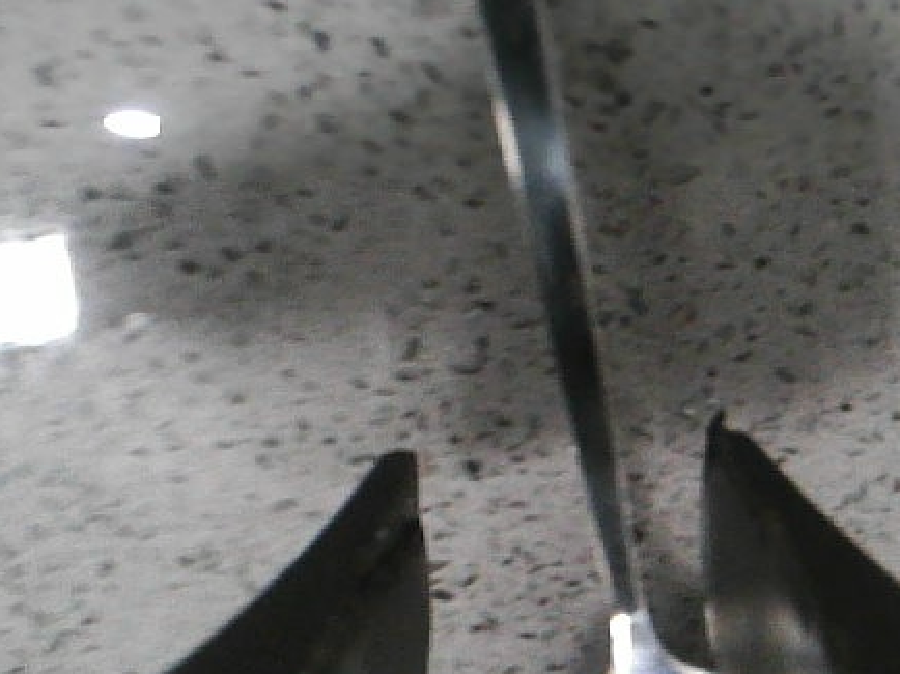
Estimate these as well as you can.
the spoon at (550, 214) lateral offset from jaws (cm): left 0.3
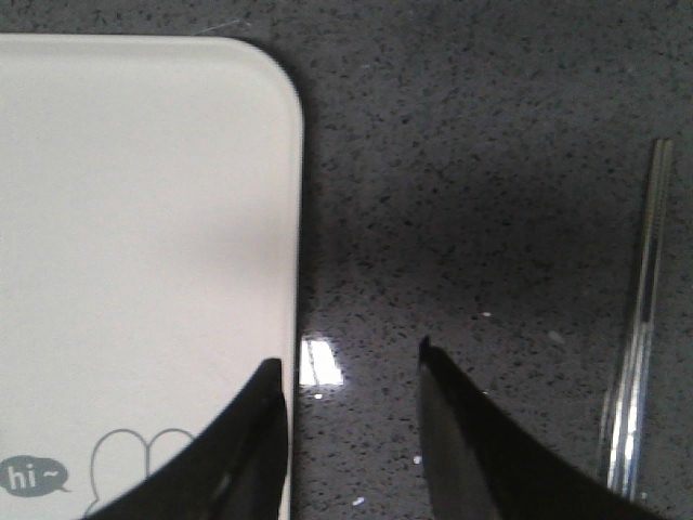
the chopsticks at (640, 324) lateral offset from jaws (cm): right 12.0
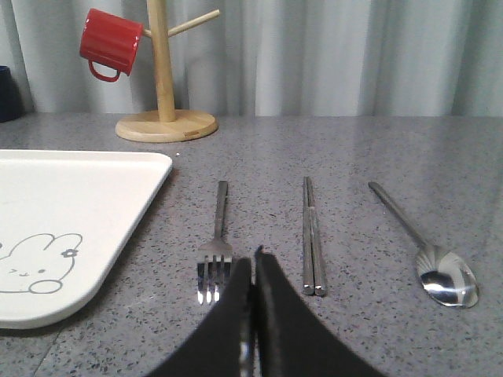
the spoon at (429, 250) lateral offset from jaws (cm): right 12.7
